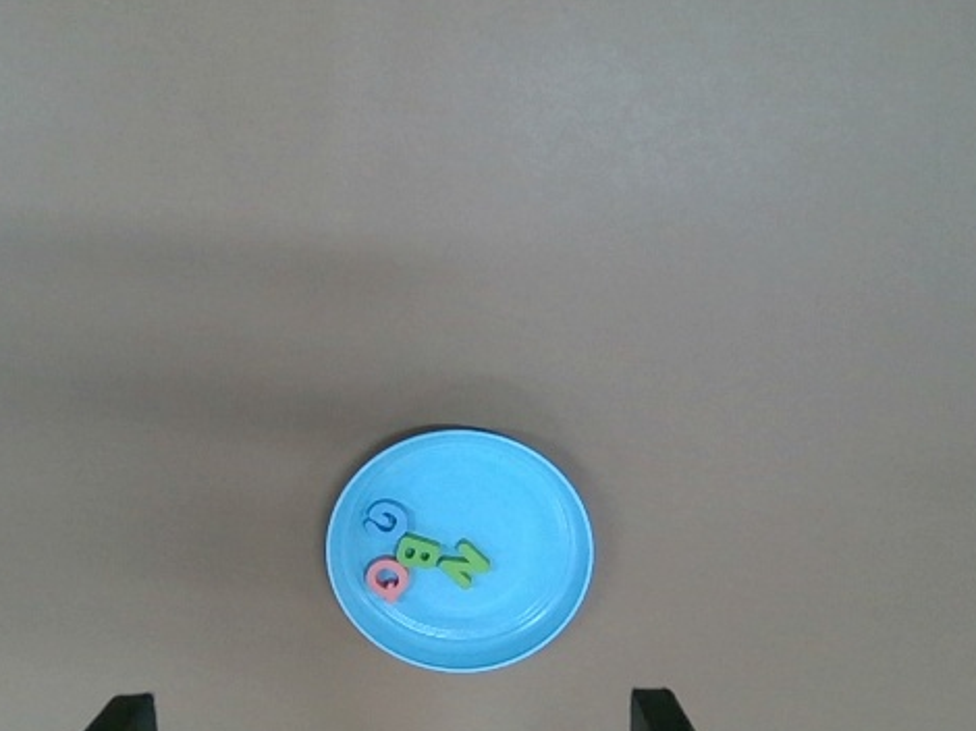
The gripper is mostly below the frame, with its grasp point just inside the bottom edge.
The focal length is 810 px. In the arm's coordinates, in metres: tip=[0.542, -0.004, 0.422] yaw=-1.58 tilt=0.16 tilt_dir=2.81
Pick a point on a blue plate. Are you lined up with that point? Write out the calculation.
Blue plate: pixel (457, 534)
Where the gripper would land: (456, 335)
Gap right in the picture ≈ -0.001 m
Gap up in the picture ≈ -0.153 m
Picture right, in the arm's axes = (cos(yaw), sin(yaw)) = (cos(-1.58), sin(-1.58)) = (-0.009, -1.000)
Picture up, in the arm's axes = (-sin(yaw), cos(yaw)) = (1.000, -0.009)
Move = gap right · picture right + gap up · picture up = -0.001 · (-0.009, -1.000) + (-0.153) · (1.000, -0.009) = (-0.153, 0.002) m
New position = tip + move = (0.542, -0.004) + (-0.153, 0.002) = (0.389, -0.002) m
Distance to move = √((-0.153)² + 0.002²) = 0.153 m
Lined up (within 0.02 m)? 0.153 ≥ 0.02, so no
